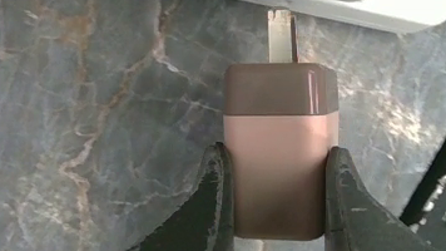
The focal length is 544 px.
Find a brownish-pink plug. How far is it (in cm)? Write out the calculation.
Pixel: (281, 154)
Opposite edges: (225, 124), (337, 124)
Size in pixels = 337 - 225 = 112 px
True size ≈ 2.8 cm
Distance = focal length · true size / size in pixels = 544 · 2.8 / 112 = 13.6 cm
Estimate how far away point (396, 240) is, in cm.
8.4
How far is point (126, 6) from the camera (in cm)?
18.1
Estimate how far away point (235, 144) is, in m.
0.133
